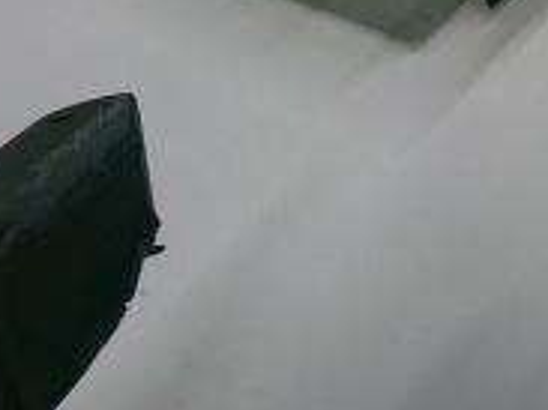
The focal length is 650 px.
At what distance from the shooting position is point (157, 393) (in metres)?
0.150

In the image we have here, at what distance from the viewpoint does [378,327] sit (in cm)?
14.3

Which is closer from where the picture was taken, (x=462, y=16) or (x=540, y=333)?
(x=540, y=333)

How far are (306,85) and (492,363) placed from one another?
103 mm

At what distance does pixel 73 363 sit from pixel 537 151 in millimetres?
120

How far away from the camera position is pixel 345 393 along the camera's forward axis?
0.136m

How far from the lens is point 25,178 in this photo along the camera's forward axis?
0.255ft

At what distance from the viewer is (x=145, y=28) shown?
241 millimetres

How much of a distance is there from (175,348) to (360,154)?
0.067 meters

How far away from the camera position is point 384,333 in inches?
5.56

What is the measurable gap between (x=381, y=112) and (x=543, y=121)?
0.148ft

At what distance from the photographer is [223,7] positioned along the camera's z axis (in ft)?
0.778

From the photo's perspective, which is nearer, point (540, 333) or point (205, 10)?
point (540, 333)

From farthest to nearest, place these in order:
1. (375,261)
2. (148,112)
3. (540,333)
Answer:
1. (148,112)
2. (375,261)
3. (540,333)

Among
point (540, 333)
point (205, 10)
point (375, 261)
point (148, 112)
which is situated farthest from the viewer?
point (205, 10)

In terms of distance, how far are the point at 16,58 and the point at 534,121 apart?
186 millimetres

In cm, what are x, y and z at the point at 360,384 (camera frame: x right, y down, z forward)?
(1.8, 3.7, 13.7)

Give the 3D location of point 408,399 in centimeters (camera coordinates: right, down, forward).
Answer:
(2.7, 3.9, 13.1)

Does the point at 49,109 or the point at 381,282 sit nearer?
the point at 381,282

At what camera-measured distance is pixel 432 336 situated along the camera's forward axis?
13.7 cm

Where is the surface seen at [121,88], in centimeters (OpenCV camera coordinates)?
(-4.9, -3.9, 22.3)

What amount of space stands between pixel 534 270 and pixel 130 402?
3.64 inches

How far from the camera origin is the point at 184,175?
0.190m
